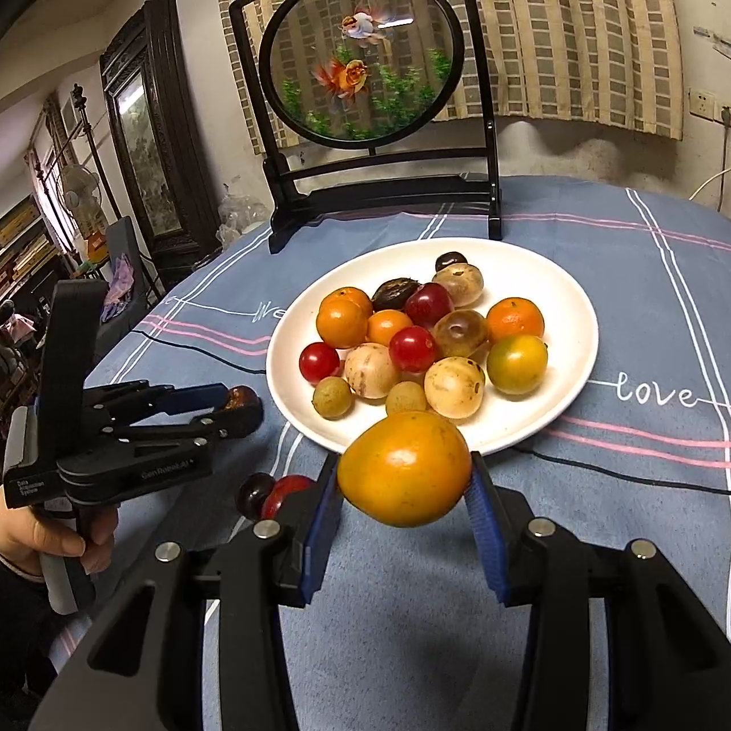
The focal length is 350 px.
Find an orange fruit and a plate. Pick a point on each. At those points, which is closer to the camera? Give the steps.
Orange fruit: pixel (405, 468), depth ~ 9.3 cm
Plate: pixel (570, 394), depth ~ 18.5 cm
Compare the depths: 9.3 < 18.5
Closer: orange fruit
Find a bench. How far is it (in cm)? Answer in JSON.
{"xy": [667, 514], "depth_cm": 14.8}
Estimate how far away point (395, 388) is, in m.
0.22
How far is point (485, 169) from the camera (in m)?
0.95
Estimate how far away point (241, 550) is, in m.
0.06
